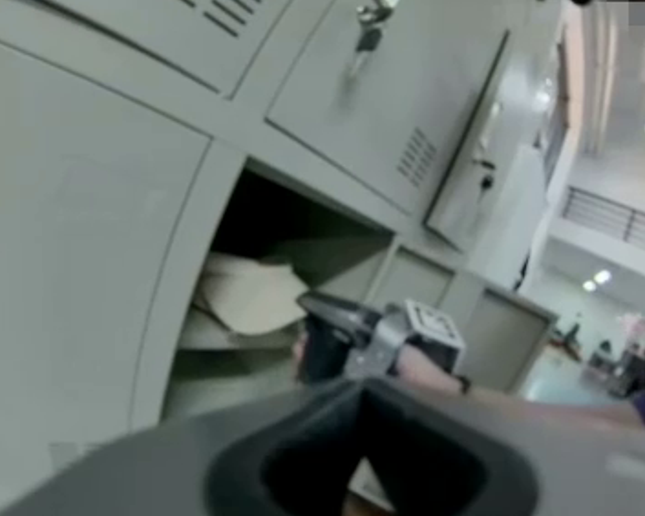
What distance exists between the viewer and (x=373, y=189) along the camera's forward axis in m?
0.310

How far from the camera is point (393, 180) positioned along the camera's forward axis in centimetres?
32.3

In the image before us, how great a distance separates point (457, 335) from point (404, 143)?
0.235 m

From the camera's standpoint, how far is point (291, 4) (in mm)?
166

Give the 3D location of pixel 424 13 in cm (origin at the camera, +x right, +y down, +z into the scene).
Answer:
(11.1, -28.3, 23.6)

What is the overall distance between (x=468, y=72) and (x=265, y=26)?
0.323 metres

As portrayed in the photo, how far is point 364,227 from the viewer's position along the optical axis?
43.6cm

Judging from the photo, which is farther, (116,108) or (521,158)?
(521,158)

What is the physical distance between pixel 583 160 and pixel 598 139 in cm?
55.4

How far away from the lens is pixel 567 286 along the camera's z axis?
4.480 metres

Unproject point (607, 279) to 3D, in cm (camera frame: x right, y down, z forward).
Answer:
(570.9, 52.4, 386.0)

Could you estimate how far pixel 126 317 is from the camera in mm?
198

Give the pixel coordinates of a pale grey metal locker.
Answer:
(30,233)

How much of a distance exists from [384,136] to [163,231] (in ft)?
0.779

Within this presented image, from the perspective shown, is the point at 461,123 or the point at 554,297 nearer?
the point at 461,123

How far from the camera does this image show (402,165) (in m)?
0.322

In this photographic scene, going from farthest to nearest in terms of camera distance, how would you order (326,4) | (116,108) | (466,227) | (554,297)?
1. (554,297)
2. (466,227)
3. (326,4)
4. (116,108)

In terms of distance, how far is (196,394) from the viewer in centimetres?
46.6
